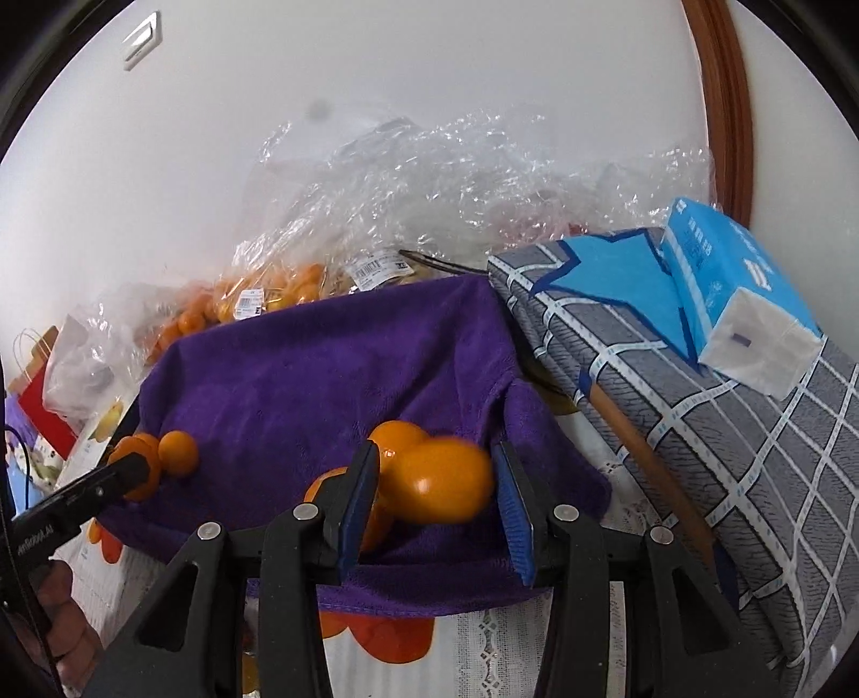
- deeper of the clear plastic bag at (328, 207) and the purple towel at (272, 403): The clear plastic bag
